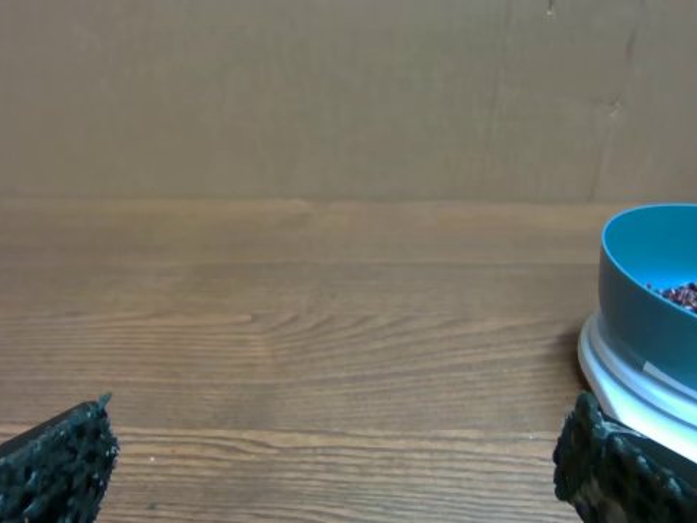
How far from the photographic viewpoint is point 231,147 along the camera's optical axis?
1.950ft

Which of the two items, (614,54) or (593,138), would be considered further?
(593,138)

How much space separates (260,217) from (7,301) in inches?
10.57

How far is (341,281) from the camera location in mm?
447

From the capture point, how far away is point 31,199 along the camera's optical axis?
2.054 ft

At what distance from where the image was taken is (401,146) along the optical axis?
0.59 meters

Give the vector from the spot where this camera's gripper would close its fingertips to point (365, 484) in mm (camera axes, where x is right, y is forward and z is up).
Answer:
(11, 169, -92)

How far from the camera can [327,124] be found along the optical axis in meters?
0.58

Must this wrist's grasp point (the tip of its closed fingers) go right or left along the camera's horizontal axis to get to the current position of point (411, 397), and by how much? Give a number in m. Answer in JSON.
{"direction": "right", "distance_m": 0.045}

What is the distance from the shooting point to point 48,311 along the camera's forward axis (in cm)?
40.6

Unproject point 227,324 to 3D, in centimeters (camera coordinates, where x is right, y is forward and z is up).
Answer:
(-10.0, 39.0, -5.2)

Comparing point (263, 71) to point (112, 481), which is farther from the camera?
point (263, 71)

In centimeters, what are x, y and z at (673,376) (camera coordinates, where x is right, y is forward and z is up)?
(18.0, 26.0, -6.4)

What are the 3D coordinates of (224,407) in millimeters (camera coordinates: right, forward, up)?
(-83, 313, -97)

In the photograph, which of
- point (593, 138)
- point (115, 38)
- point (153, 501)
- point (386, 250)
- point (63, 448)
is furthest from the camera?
point (593, 138)

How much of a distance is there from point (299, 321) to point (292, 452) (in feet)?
0.42

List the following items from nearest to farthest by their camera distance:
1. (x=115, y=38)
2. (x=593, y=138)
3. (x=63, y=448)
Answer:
(x=63, y=448) → (x=115, y=38) → (x=593, y=138)

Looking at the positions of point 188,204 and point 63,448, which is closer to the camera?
point 63,448

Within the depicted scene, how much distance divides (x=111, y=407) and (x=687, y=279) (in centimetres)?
42.5

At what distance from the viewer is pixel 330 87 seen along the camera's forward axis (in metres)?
0.56

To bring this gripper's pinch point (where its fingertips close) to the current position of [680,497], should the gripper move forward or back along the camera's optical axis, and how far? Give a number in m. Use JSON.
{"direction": "back", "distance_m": 0.029}

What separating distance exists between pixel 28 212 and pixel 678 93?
0.81m

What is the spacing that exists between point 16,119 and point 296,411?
1.781 feet

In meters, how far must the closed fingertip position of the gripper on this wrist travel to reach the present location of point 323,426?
0.22

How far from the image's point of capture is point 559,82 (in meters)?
0.55

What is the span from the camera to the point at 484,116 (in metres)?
0.57

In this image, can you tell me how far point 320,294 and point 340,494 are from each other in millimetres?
197
